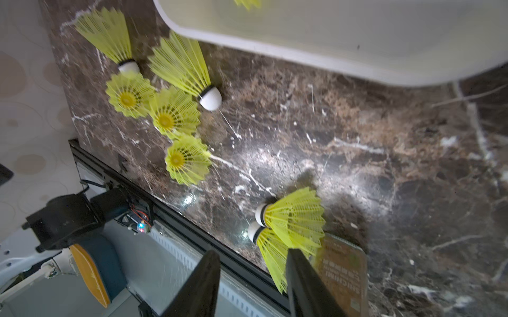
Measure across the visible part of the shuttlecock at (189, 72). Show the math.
Real size ≈ 4.4 cm
Edges: (179, 88), (202, 54)
Size in pixels = √((202 - 179)² + (88 - 54)²) = 41 px
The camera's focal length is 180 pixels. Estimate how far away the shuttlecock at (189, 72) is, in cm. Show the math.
Depth = focal length × real size / size in pixels = 180 × 4.4 / 41 = 19.3 cm
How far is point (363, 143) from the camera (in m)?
0.164
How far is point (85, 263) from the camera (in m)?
0.592
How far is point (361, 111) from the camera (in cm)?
15.8
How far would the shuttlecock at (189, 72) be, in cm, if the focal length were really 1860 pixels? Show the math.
Depth = focal length × real size / size in pixels = 1860 × 4.4 / 41 = 199.6 cm
